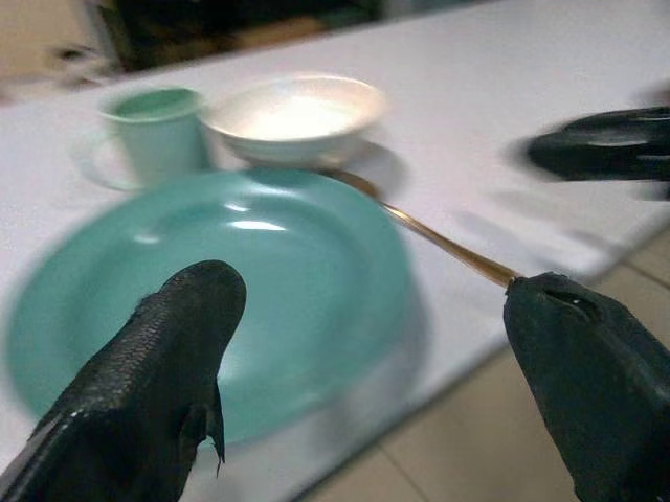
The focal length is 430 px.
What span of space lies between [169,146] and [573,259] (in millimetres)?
307

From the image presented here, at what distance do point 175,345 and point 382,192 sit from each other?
0.970ft

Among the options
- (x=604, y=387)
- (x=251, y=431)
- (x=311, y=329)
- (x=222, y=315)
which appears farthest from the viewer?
(x=311, y=329)

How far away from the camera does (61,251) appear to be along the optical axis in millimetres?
257

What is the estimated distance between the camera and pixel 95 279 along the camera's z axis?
25.8 centimetres

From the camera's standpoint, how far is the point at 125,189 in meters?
0.365

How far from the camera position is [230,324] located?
94 millimetres

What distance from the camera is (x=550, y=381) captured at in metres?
0.080

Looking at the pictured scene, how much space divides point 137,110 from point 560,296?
37.1 centimetres

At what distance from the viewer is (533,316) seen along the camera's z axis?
0.087m

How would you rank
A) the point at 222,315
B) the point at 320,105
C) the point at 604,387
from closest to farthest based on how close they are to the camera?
the point at 604,387
the point at 222,315
the point at 320,105

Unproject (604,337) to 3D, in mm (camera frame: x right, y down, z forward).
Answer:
(43, 14, 67)

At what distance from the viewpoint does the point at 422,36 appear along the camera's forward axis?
80.2cm

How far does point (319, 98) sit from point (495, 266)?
243mm

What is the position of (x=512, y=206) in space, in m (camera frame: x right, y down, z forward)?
(0.136, -0.035, 0.328)

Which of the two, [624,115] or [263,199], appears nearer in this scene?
[624,115]

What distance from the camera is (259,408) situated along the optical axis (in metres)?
0.181

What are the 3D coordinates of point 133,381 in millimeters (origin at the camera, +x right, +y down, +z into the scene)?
(-28, 18, 58)

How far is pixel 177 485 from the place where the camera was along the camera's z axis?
2.68 inches

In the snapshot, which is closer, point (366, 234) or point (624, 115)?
point (624, 115)

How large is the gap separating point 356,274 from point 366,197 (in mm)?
66

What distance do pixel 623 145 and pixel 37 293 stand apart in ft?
1.008

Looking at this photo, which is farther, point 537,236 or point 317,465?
point 537,236
